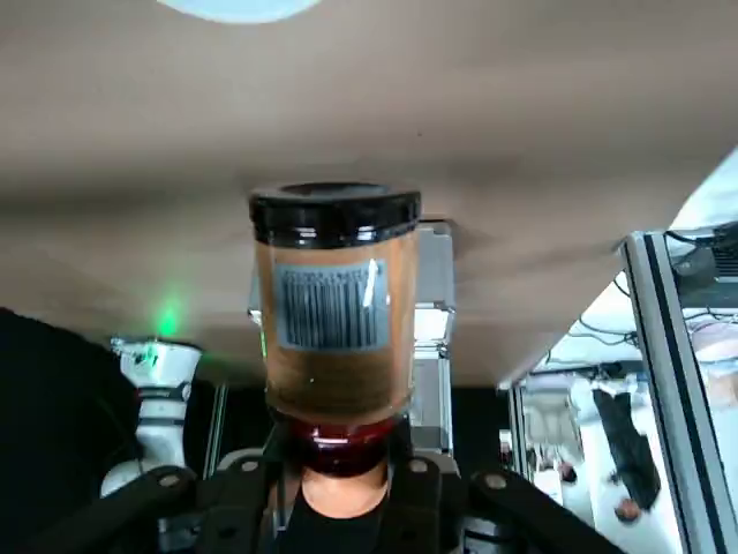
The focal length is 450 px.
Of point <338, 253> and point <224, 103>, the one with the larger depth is point <224, 103>.
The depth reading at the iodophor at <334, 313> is 10 cm.
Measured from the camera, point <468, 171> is 47 cm away.
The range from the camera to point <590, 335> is 103 cm.
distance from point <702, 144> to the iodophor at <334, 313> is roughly 47 cm
